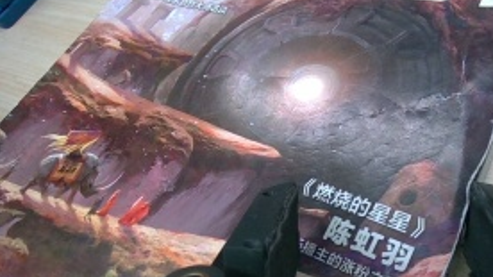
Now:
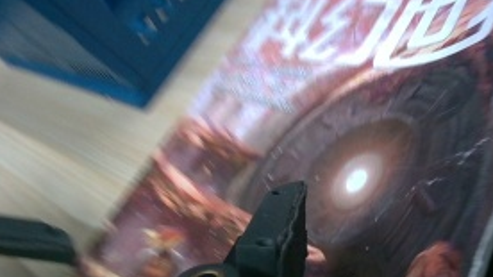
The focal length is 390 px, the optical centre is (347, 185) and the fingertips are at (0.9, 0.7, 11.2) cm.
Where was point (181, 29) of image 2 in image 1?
out of view
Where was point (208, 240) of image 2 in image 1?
[132, 140]
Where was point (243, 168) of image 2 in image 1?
[172, 69]
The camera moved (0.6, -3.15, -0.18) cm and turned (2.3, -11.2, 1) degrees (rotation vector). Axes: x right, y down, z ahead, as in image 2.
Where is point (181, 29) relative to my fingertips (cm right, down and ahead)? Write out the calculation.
Match in image 1: out of view, so can't triangulate
Depth by eye ≈ 23.4 cm
Right of the camera = (x − centre x) × depth / focal length = (181 − 347) × 23.4 / 390 = -10.0 cm
Down from the camera = (y − centre y) × depth / focal length = (29 − 185) × 23.4 / 390 = -9.4 cm
From the fingertips = (right, down, depth) − fingertips = (-10.0, -9.4, 23.4) − (0.9, 0.7, 11.2) = (-10.9, -10.1, 12.2) cm
Between the fingers? no
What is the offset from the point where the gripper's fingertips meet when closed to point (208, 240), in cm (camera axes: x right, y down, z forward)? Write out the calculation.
Match in image 1: (132, 140)
Lens distortion: small
Corrected for the turn = (132, 140) rotated by (-2.3, 11.2, -1) degrees = (223, 162)
Disparity in y = 162 − 240 = -78 px
Pixels from centre = 162 − 185 = -23 px
Depth = (focal length × move down − pixels from centre × move ahead) / disparity = (390 × (-3.15) − (-23) × (-0.18)) / (-78) = (-1228.5 − 4.14) / (-78) = -1232.64 / (-78) = 15.8 cm
Right of the camera = (x − centre x) × depth / focal length = (208 − 347) × 15.8 / 390 = -5.6 cm
Down from the camera = (y − centre y) × depth / focal length = (240 − 185) × 15.8 / 390 = 2.2 cm
From the fingertips = (right, down, depth) − fingertips = (-5.6, 2.2, 15.8) − (0.9, 0.7, 11.2) = (-6.5, 1.5, 4.6) cm
Between the fingers? no
